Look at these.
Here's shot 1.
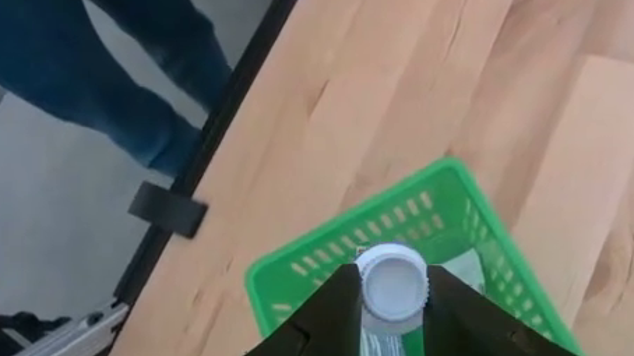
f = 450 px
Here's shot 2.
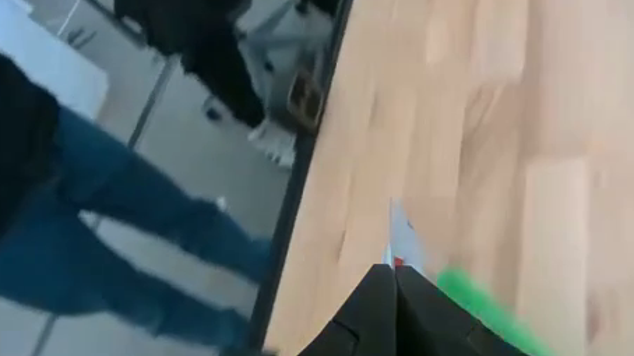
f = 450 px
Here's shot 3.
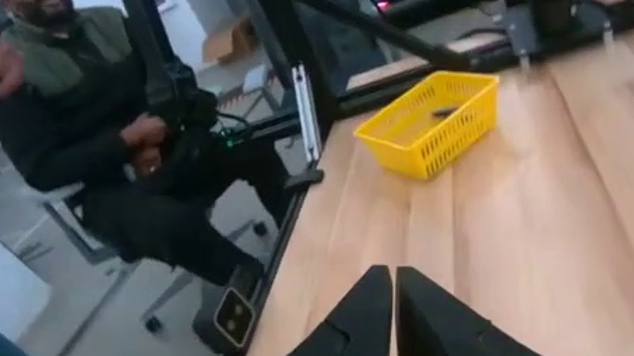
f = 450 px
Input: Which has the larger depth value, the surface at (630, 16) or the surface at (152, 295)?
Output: The surface at (152, 295) is more distant.
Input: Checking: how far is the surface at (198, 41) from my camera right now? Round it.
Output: 224 inches, roughly.
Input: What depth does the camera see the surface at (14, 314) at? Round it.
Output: Roughly 97 inches.
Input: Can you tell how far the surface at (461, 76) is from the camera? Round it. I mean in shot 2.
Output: Around 16 inches.
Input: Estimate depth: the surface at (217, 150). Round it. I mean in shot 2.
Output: The surface at (217, 150) sits about 77 inches away.
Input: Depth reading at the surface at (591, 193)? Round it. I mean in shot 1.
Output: Roughly 9 inches from the viewpoint.
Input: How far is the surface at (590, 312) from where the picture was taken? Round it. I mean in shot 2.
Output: The depth is 10 inches.
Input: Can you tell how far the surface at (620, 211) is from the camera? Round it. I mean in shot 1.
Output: The depth is 8 inches.
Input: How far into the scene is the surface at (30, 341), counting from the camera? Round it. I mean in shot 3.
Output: Somewhere near 93 inches.
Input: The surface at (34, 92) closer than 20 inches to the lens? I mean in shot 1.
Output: No.
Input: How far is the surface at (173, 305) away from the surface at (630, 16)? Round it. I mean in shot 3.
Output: Somewhere around 77 inches.
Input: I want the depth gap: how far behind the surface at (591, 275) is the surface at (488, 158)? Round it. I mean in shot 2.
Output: Close to 3 inches.
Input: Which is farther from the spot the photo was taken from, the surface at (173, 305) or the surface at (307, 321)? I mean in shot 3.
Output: Probably the surface at (173, 305).
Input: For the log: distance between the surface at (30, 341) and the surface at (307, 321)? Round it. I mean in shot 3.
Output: Close to 99 inches.
